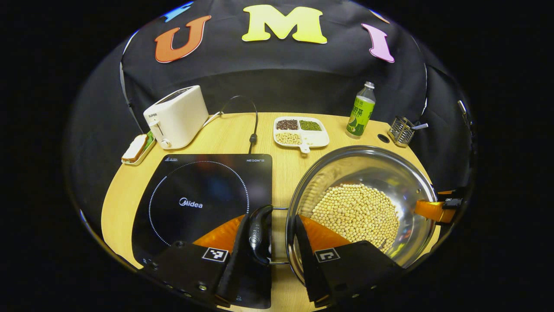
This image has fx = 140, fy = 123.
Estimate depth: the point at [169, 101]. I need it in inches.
Roughly 9.7 inches from the viewpoint.

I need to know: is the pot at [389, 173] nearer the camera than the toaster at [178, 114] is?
yes

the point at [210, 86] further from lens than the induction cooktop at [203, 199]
yes

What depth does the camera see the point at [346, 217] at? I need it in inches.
6.8 inches, roughly.

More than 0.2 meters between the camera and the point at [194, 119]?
yes

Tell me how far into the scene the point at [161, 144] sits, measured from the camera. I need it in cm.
I'd estimate 31.1 centimeters.

